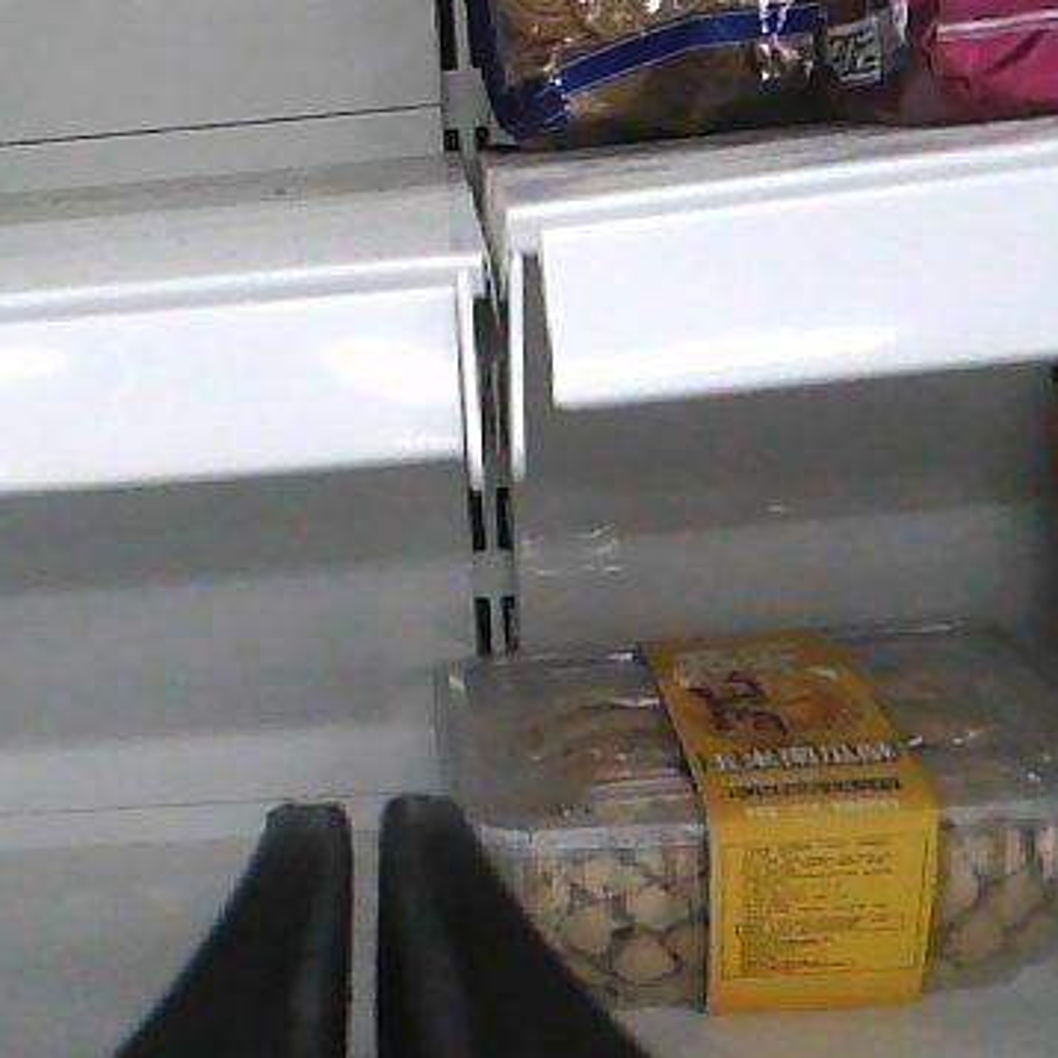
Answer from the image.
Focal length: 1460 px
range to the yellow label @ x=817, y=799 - 474 millimeters
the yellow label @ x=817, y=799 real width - 72 millimeters
